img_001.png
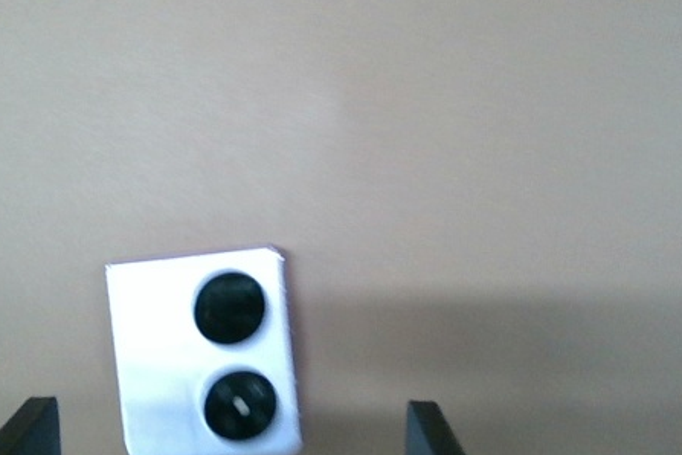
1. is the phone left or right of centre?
left
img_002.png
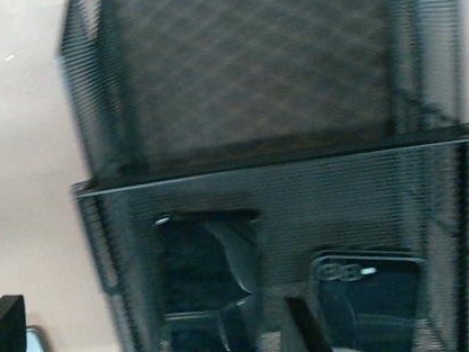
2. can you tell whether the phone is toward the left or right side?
right
